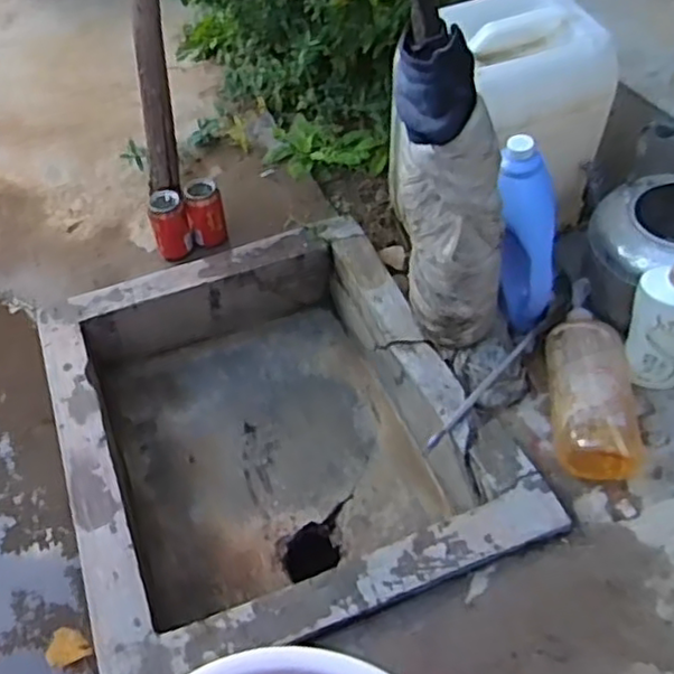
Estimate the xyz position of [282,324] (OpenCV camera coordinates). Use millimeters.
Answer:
(-105, -25, 1371)

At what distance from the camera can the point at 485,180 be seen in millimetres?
872

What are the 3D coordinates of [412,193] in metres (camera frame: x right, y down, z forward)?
(0.092, -0.180, 0.916)

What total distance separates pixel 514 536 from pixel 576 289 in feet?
1.42

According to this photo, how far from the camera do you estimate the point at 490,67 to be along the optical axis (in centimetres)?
106.7

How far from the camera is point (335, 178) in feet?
4.96

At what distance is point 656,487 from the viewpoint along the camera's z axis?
1.00 m

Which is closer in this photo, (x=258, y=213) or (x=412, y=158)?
(x=412, y=158)

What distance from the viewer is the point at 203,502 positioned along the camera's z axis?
110.2 centimetres

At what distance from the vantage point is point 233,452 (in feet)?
3.85

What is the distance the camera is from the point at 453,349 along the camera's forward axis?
1106mm

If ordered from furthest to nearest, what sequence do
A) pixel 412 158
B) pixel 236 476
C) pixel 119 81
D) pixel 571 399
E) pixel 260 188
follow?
1. pixel 119 81
2. pixel 260 188
3. pixel 236 476
4. pixel 571 399
5. pixel 412 158

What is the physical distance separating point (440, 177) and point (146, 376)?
670mm

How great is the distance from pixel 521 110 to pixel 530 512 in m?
0.57

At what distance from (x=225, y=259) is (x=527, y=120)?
0.54 m

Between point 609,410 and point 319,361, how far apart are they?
0.50m

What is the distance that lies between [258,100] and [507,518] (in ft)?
3.56

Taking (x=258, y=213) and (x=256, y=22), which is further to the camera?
(x=256, y=22)

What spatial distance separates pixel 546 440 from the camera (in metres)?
1.07

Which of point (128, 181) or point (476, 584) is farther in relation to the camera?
point (128, 181)

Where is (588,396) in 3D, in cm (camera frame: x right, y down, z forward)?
(33.3, 7.9, 102.0)

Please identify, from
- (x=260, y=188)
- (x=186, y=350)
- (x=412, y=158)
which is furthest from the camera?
(x=260, y=188)

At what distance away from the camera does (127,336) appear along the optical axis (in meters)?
1.23
